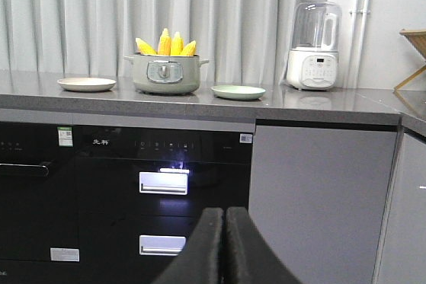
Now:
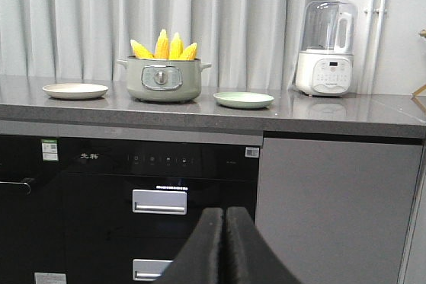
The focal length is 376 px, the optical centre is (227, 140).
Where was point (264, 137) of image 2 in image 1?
[256, 124]
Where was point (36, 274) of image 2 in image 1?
[51, 249]
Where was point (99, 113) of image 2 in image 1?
[109, 103]
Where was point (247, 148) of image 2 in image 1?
[241, 135]
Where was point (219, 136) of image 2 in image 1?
[216, 124]
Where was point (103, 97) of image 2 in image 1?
[111, 90]
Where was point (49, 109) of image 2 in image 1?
[65, 99]
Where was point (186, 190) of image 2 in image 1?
[187, 173]
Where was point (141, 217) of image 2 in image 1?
[147, 197]
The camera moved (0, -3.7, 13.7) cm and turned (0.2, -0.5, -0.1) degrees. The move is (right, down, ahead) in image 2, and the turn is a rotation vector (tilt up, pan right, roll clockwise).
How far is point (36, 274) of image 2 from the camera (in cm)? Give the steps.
Match in image 1: (51, 249)
Lens distortion: small
With the camera's turn undone = (51, 249) rotated by (-0.2, 0.5, 0.1) degrees = (55, 250)
Shift in y = 250 - 274 = -24 px
Pixels from centre = 250 - 140 = 110 px
Depth = (focal length * move down - pixels from centre * move ahead) / shift = (376 * (-3.7) - 110 * 13.7) / (-24) = (-1391.2 - 1507) / (-24) = -2898.2 / (-24) = 120.8 cm
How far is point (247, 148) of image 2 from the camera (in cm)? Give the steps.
Match in image 1: (241, 135)
Lens distortion: small
With the camera's turn undone = (241, 135) rotated by (-0.2, 0.5, 0.1) degrees = (244, 136)
Shift in y = 136 - 148 = -12 px
Pixels from centre = 136 - 140 = -4 px
Depth = (focal length * move down - pixels from centre * move ahead) / shift = (376 * (-3.7) - (-4) * 13.7) / (-12) = (-1391.2 - (-54.8)) / (-12) = -1336.4 / (-12) = 111.4 cm
